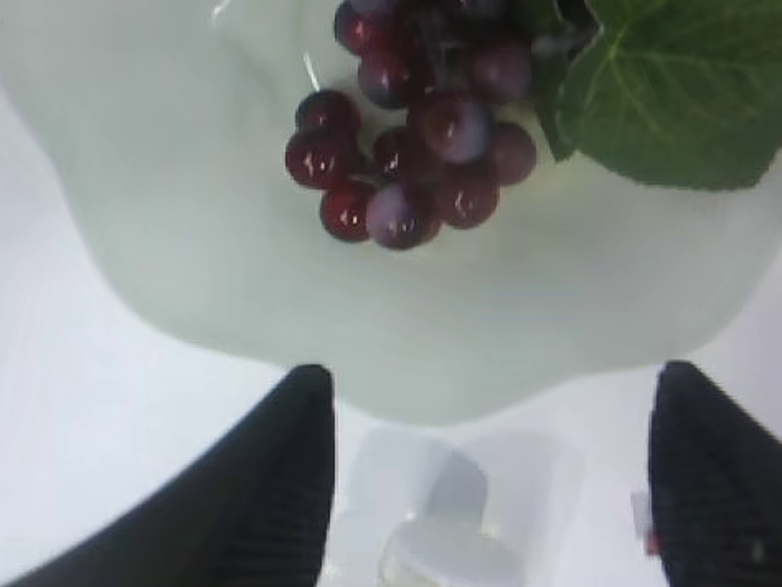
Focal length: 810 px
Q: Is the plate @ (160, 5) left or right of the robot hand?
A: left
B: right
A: A: left
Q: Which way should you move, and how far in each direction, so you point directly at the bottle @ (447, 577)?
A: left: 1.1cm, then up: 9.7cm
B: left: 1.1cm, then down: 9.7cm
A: B: left: 1.1cm, then down: 9.7cm
